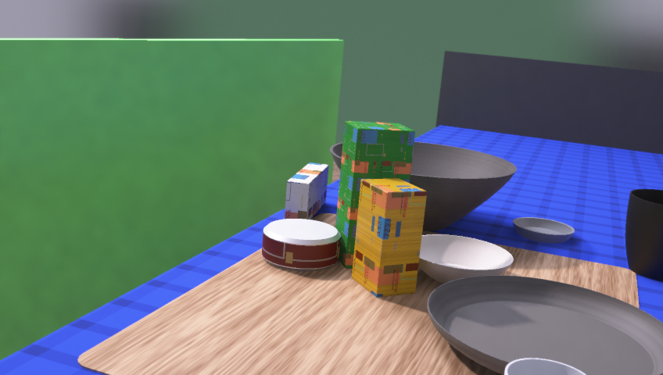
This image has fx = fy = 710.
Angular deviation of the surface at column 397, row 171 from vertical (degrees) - 0 deg
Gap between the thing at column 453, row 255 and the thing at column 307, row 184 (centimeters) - 17 centimetres
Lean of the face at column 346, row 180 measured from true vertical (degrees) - 0 deg
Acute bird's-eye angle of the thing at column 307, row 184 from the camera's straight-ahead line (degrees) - 10 deg
